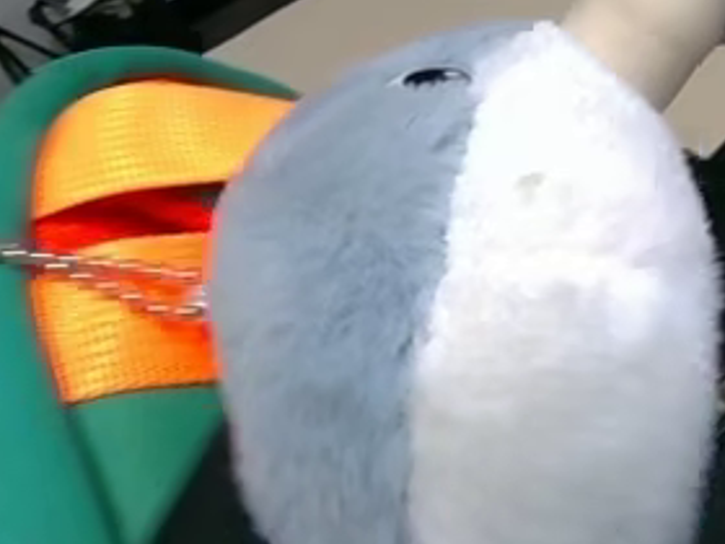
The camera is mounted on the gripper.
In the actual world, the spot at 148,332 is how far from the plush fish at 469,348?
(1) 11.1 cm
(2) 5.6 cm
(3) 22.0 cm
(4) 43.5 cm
(2) 5.6 cm
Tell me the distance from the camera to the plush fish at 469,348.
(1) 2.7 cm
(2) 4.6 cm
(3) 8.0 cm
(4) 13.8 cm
(3) 8.0 cm
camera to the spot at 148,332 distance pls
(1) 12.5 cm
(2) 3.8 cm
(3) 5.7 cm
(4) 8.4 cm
(1) 12.5 cm
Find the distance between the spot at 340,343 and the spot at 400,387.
0.6 cm
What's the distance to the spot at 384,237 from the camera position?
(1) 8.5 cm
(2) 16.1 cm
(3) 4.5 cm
(1) 8.5 cm
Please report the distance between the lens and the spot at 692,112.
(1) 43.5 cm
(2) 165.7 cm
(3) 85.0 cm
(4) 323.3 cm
(1) 43.5 cm
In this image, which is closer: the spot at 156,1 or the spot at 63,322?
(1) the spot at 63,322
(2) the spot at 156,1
(1) the spot at 63,322
